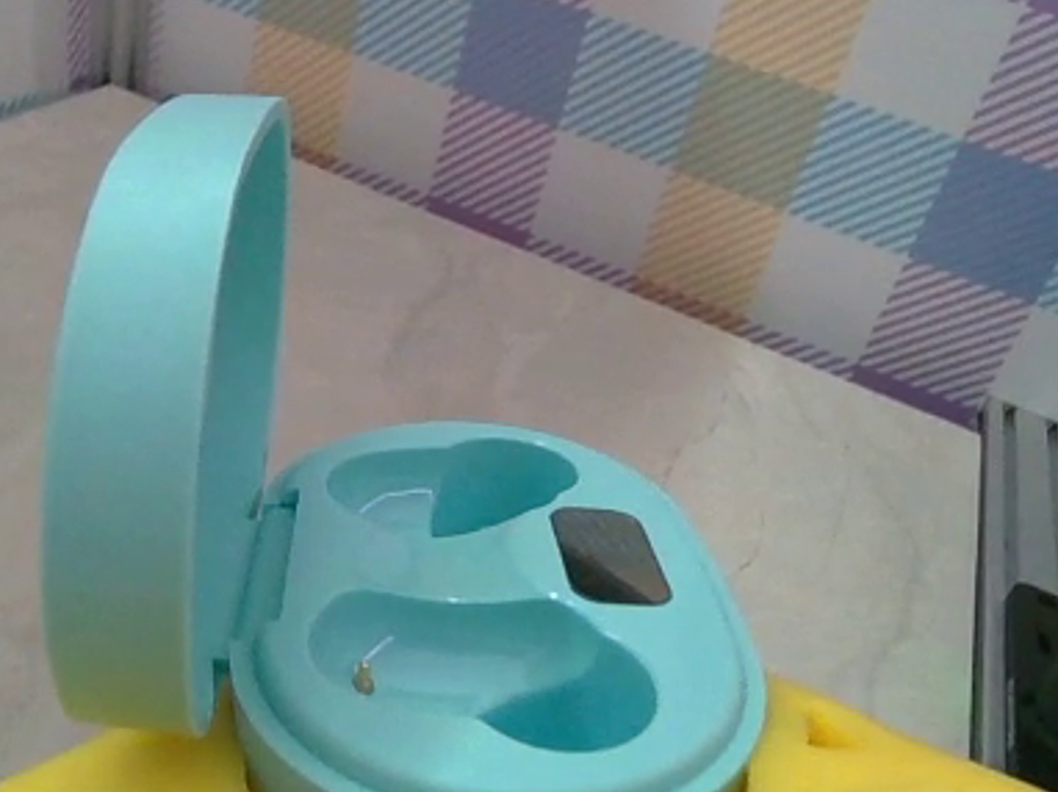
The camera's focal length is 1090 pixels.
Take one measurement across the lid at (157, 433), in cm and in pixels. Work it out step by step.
Physical span: about 4.0 cm
Edge pixels: (129, 724), (191, 98)
Span in the image = sqrt((191 - 129)^2 + (724 - 98)^2) = 629 px
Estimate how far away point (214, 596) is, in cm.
7.5
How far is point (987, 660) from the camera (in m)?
0.526
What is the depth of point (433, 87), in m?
0.833
